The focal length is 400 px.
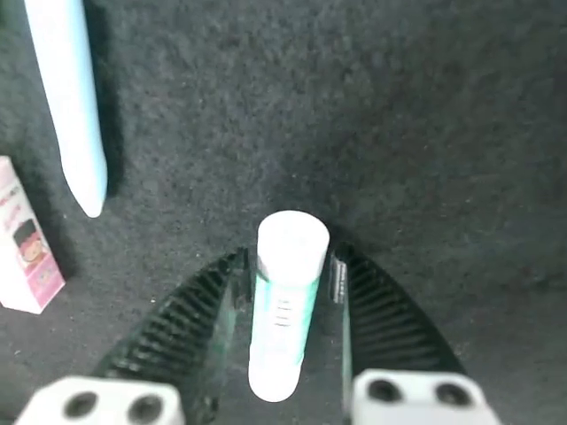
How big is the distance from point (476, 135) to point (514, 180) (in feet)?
0.06

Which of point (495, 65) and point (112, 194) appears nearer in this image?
point (495, 65)

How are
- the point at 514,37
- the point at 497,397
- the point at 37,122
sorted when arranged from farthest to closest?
1. the point at 497,397
2. the point at 37,122
3. the point at 514,37

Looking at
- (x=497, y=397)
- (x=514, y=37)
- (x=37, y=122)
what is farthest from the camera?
(x=497, y=397)

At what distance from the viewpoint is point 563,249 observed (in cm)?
11.4

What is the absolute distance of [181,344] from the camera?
0.296ft

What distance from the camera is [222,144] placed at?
11.2 cm

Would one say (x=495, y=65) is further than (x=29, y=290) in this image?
No

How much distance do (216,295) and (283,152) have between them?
4.3 centimetres

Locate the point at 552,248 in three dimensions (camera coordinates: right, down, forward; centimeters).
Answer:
(7.9, 1.1, 11.5)

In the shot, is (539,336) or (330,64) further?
(539,336)

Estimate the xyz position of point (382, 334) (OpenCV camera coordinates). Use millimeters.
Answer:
(24, 29, 91)

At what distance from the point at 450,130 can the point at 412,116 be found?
0.033 ft

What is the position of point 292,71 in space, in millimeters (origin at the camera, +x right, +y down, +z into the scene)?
(4, -33, 96)

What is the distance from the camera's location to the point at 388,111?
0.10m

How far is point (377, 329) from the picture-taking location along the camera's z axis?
9.3 centimetres

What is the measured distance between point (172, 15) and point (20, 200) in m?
0.08

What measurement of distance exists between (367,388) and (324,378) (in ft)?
0.37

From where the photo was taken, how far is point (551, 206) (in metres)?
0.11

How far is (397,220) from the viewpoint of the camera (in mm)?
118

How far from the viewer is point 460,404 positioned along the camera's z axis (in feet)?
0.23

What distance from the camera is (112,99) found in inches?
4.28

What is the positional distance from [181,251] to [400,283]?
2.99 inches
